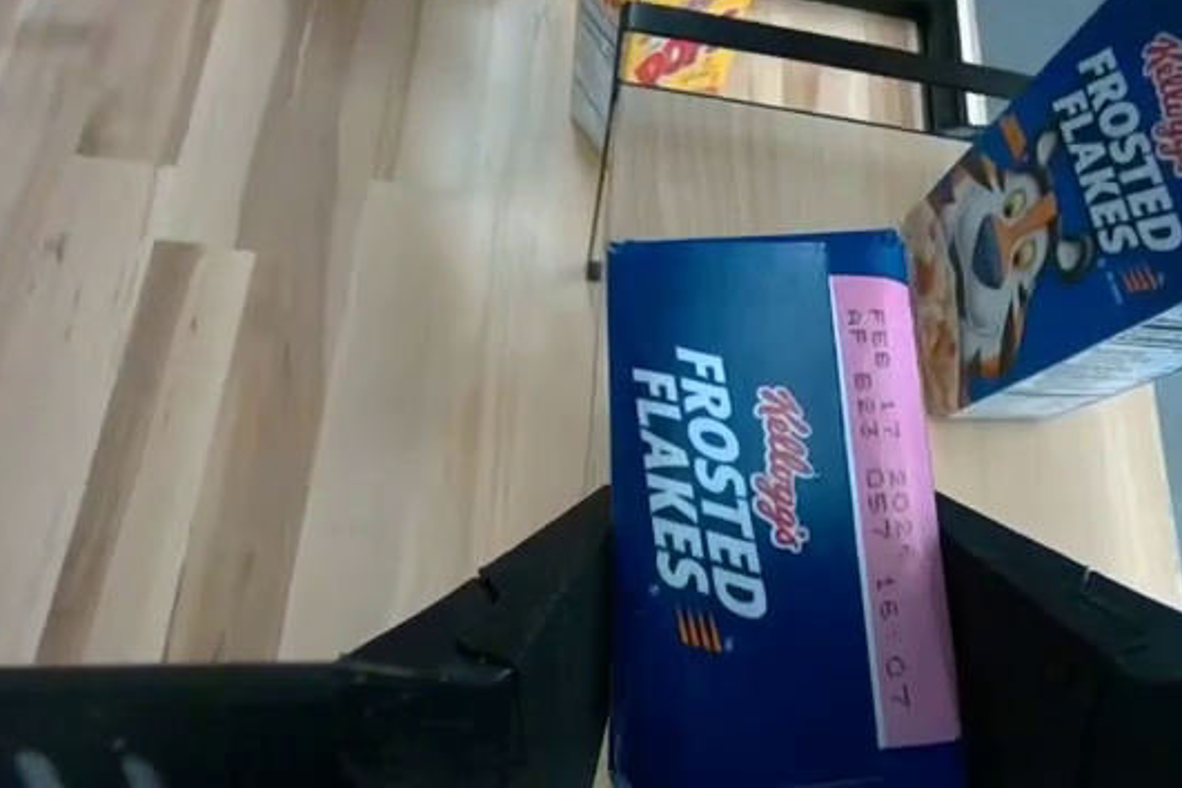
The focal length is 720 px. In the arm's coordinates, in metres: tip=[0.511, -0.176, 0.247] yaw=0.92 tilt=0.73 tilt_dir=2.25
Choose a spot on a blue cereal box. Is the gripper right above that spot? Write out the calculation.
Blue cereal box: at (784, 666)
Going straight down, the gripper lands at: (771, 512)
Gap right in the image ≈ -0.006 m
Gap up in the image ≈ -0.021 m
Image right, in the arm's axes = (cos(yaw), sin(yaw)) = (cos(0.92), sin(0.92)) = (0.606, 0.796)
Image up, in the arm's axes = (-sin(yaw), cos(yaw)) = (-0.796, 0.606)
Move = gap right · image right + gap up · image up = -0.006 · (0.606, 0.796) + (-0.021) · (-0.796, 0.606) = (0.013, -0.018) m
Goal = tip + move = (0.511, -0.176) + (0.013, -0.018) = (0.524, -0.194) m
Distance to move = √(0.013² + (-0.018)²) = 0.022 m
Lined up (within 0.02 m)? 0.022 ≥ 0.02, so no
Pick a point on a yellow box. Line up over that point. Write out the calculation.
Yellow box: at (666, 63)
Going straight down, the gripper lands at: (771, 512)
Gap right in the image ≈ 0.006 m (as if seen from straight overhead; perspective puts the point's pixel left of the landing spot)
Gap up in the image ≈ 0.242 m
Image right, in the arm's axes = (cos(yaw), sin(yaw)) = (cos(0.92), sin(0.92)) = (0.606, 0.796)
Image up, in the arm's axes = (-sin(yaw), cos(yaw)) = (-0.796, 0.606)
Move = gap right · image right + gap up · image up = 0.006 · (0.606, 0.796) + 0.242 · (-0.796, 0.606) = (-0.189, 0.151) m
Goal = tip + move = (0.511, -0.176) + (-0.189, 0.151) = (0.322, -0.025) m
Distance to move = √((-0.189)² + 0.151²) = 0.242 m
Lined up already (within 0.02 m)? 0.242 ≥ 0.02, so no
